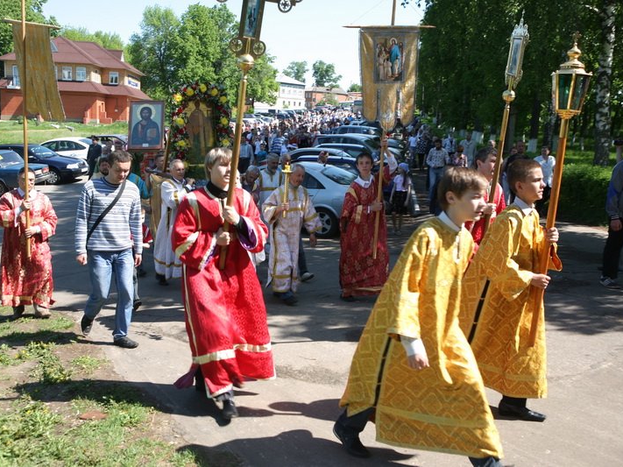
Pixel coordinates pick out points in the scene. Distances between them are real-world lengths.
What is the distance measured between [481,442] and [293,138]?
27015 mm

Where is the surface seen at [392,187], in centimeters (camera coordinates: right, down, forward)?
(178, -101, 1380)

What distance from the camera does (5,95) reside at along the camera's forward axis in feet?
201

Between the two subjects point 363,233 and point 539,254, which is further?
point 363,233

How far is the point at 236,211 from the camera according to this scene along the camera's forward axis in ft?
15.7

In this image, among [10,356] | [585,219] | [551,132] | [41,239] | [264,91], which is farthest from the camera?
[264,91]

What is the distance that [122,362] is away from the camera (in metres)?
5.83

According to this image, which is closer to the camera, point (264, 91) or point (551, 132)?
point (551, 132)

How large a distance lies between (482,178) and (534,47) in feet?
38.2

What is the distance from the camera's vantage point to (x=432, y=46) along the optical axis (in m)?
30.2

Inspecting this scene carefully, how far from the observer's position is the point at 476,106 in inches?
1197

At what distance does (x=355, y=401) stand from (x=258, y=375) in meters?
1.22

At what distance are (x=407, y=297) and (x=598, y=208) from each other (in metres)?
12.0

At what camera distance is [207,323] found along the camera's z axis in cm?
458

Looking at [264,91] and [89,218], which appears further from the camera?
[264,91]

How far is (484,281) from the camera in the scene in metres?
4.56

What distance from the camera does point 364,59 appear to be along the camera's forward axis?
7279 mm

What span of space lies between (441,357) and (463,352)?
0.16 metres

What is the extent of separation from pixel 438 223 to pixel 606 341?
4.01 m

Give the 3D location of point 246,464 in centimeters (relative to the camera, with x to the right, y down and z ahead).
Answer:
(-42, 148, 402)

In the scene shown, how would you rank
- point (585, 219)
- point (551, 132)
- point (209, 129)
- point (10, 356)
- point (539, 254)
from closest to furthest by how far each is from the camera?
point (539, 254), point (10, 356), point (209, 129), point (585, 219), point (551, 132)

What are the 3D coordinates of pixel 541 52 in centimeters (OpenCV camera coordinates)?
(509, -403, 1410)

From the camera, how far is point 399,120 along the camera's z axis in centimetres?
741
